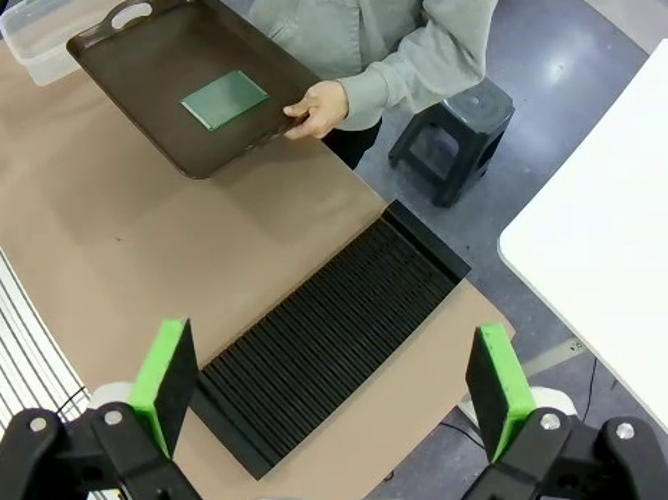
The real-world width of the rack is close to 179 millimetres.
